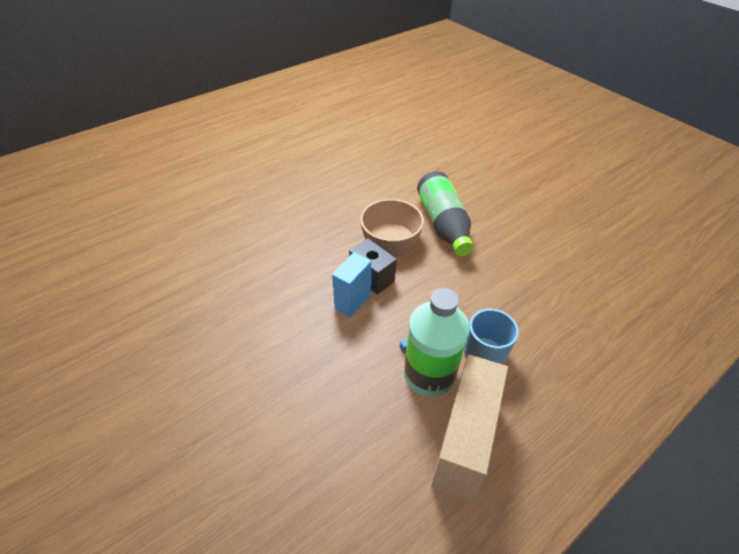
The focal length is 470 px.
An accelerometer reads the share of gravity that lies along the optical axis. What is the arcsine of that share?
48°.

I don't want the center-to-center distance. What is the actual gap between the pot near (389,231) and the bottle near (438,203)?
21 mm.

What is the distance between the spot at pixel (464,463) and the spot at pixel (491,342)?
228 mm.

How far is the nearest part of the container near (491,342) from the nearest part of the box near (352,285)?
157 mm.

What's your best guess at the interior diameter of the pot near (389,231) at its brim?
96 mm.

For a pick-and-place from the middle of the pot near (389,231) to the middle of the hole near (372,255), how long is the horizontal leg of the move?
92 mm.

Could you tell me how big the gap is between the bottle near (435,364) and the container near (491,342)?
18 mm.

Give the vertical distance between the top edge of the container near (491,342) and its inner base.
60 mm.

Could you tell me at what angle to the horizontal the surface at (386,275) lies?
89°.

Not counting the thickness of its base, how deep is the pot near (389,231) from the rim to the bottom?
44 mm.

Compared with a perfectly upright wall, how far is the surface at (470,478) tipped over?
0°.

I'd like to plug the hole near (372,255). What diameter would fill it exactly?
20 mm.

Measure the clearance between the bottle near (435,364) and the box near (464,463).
7 mm.

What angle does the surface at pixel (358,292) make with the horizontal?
90°.

